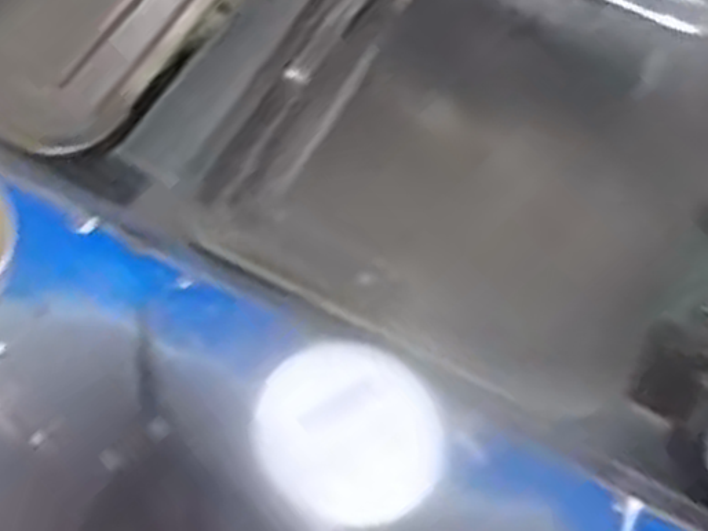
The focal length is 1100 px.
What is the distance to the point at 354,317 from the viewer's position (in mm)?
633

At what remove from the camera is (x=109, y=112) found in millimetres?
649

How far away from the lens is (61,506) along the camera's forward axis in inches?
22.64

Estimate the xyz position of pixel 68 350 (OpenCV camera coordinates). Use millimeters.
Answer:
(-166, 50, 625)

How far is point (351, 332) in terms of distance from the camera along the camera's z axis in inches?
24.88

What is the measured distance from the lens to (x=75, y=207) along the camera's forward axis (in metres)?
0.67

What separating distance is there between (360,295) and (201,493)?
0.14 metres

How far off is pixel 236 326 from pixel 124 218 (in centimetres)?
10.0

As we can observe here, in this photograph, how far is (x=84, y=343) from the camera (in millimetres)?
629

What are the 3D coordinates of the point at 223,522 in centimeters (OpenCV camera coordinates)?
(-6.9, 13.4, 57.5)

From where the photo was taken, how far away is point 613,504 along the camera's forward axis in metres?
0.63

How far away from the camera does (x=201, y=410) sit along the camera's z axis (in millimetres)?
610

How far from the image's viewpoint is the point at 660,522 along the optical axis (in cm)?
62.7

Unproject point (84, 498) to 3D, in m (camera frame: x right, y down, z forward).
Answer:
(-0.144, 0.125, 0.580)
